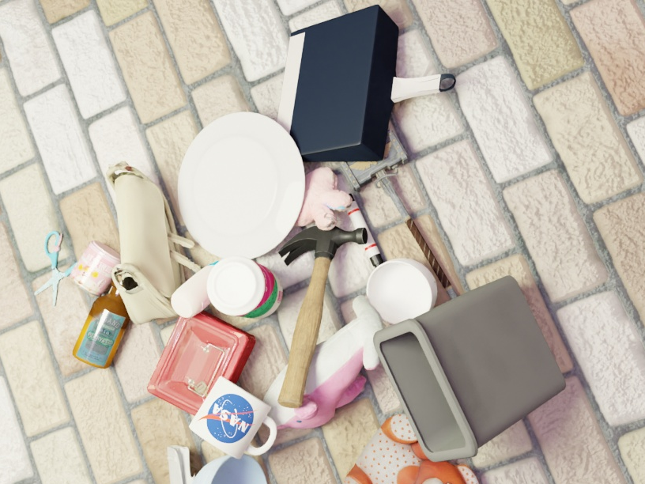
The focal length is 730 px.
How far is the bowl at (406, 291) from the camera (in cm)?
111.4
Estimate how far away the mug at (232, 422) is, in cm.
109.1
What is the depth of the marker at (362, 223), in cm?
116.2
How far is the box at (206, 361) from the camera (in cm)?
117.7
